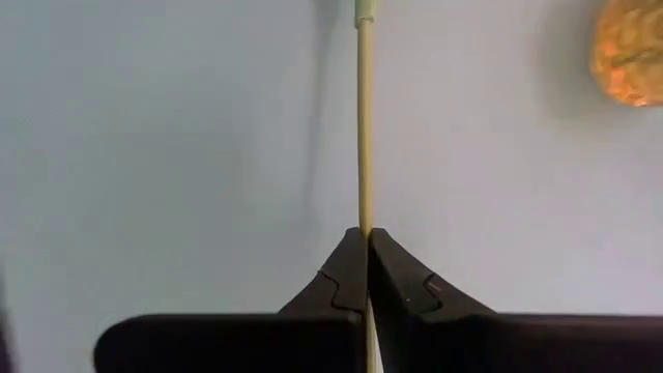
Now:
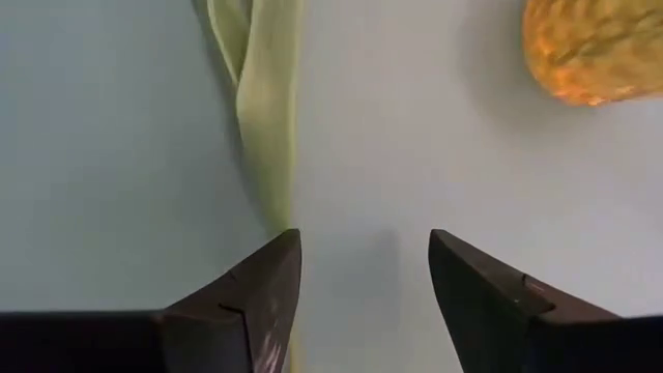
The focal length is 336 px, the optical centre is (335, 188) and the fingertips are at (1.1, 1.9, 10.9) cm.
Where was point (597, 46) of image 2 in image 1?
[655, 56]
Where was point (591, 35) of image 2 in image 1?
[651, 46]
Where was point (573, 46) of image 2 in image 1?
[634, 52]
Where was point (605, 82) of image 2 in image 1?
[654, 87]
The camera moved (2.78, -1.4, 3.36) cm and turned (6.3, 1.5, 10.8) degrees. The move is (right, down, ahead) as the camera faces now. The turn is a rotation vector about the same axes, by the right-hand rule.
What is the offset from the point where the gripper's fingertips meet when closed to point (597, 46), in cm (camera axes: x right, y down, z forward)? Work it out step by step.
In image 1: (655, 56)
Lens distortion: small
Without the rotation = (655, 56) rotated by (-6.3, -1.5, -10.8) degrees = (600, 47)
Disparity in x = 600 - 597 = 3 px, too small to triangulate
Depth by eye ≈ 11.7 cm
Right of the camera = (x - centre x) × depth / focal length = (597 - 335) × 11.7 / 336 = 9.1 cm
Down from the camera = (y - centre y) × depth / focal length = (46 - 188) × 11.7 / 336 = -4.9 cm
Offset = (right, down, depth) - fingertips = (9.1, -4.9, 11.7) - (1.1, 1.9, 10.9) = (8.0, -6.8, 0.8) cm
Between the fingers? no
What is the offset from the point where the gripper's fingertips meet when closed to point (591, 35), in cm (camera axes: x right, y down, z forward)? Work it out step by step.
In image 1: (651, 46)
Lens distortion: small
Without the rotation = (651, 46) rotated by (-6.3, -1.5, -10.8) degrees = (594, 39)
Disparity in y = 39 - 35 = 4 px, too small to triangulate
Depth by eye ≈ 11.7 cm
Right of the camera = (x - centre x) × depth / focal length = (591 - 335) × 11.7 / 336 = 8.9 cm
Down from the camera = (y - centre y) × depth / focal length = (35 - 188) × 11.7 / 336 = -5.3 cm
Offset = (right, down, depth) - fingertips = (8.9, -5.3, 11.7) - (1.1, 1.9, 10.9) = (7.8, -7.2, 0.8) cm
Between the fingers? no
